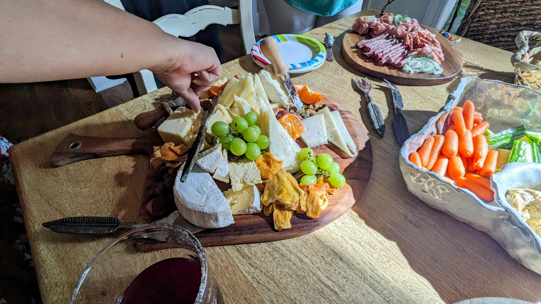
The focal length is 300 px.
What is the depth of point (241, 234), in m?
0.379
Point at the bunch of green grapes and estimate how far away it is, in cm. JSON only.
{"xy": [241, 136], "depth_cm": 44.1}
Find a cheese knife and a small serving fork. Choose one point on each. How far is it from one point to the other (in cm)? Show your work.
Cheese knife: at (111, 225), depth ≈ 36.1 cm
Small serving fork: at (372, 106), depth ≈ 56.8 cm
Offset across the image ≈ 41.8 cm
Depth offset = 56.8 - 36.1 = 20.7 cm
Distance = √(offset across the image² + depth offset²) = √(41.8² + 20.7²) = 46.6 cm
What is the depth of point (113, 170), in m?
0.451
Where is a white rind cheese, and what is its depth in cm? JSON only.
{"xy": [202, 200], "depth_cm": 36.1}
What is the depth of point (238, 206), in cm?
39.6
